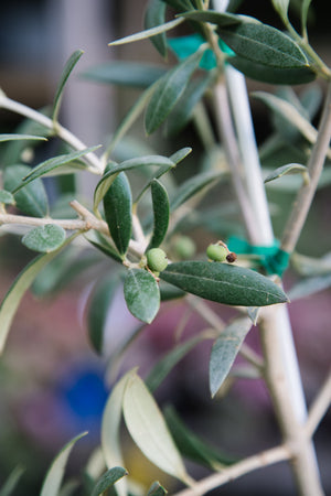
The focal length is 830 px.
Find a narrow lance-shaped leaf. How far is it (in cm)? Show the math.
Position in the image: (224, 283)
Opposite edges: (160, 272), (286, 297)
Span in the image = sqrt((286 - 160)^2 + (297 - 272)^2) = 128 px
Physical span ≈ 4.9 cm
Depth = focal length * physical span / span in the image = 830 * 4.9 / 128 = 31.8 cm
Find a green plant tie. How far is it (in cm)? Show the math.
Position in the image: (193, 46)
Opposite edges: (168, 42), (233, 55)
Span in the image = sqrt((233 - 168)^2 + (55 - 42)^2) = 66 px
Physical span ≈ 3.2 cm
Depth = focal length * physical span / span in the image = 830 * 3.2 / 66 = 40.2 cm
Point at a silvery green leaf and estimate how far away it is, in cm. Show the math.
Position in the image: (44, 238)
Opposite edges: (22, 241), (64, 235)
Span in the image = sqrt((64 - 22)^2 + (241 - 235)^2) = 42 px
Physical span ≈ 1.6 cm
Depth = focal length * physical span / span in the image = 830 * 1.6 / 42 = 31.6 cm
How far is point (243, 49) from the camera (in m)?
0.333
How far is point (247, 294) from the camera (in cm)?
31.1
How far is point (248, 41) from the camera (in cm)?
33.1
